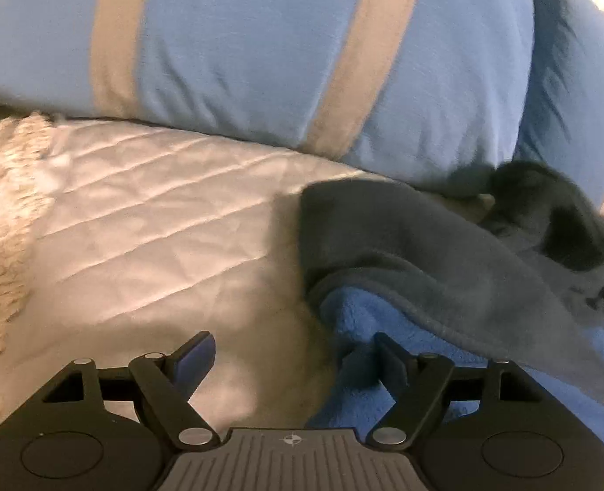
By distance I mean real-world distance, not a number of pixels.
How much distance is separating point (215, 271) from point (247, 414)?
0.306 feet

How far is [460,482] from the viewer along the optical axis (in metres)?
0.042

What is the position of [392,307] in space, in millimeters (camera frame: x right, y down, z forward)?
(44, 30, 152)

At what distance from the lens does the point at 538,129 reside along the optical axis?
27.8cm

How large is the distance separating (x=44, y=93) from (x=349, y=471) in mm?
364

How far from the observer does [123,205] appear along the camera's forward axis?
22.3 cm

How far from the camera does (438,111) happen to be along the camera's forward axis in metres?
0.262

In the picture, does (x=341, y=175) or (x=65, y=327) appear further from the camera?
(x=341, y=175)

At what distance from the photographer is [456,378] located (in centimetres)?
8.5

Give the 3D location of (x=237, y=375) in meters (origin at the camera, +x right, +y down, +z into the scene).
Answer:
(-0.035, 0.071, 0.166)

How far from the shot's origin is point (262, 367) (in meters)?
0.173

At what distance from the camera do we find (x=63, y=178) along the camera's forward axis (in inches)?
8.54

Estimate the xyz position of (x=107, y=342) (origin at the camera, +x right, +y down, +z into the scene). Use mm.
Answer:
(-111, 54, 157)

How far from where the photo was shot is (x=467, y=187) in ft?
0.986

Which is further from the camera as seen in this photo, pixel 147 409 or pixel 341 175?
pixel 341 175

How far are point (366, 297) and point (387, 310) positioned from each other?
12 mm

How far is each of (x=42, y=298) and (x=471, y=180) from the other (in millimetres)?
376

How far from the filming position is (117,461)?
4.5cm

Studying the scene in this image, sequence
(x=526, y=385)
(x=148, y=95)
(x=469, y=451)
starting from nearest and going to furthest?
(x=469, y=451), (x=526, y=385), (x=148, y=95)

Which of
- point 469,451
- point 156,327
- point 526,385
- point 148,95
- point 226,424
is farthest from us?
point 148,95

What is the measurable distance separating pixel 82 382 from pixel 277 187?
220mm

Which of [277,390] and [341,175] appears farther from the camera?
[341,175]

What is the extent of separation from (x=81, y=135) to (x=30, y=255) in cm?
13.5
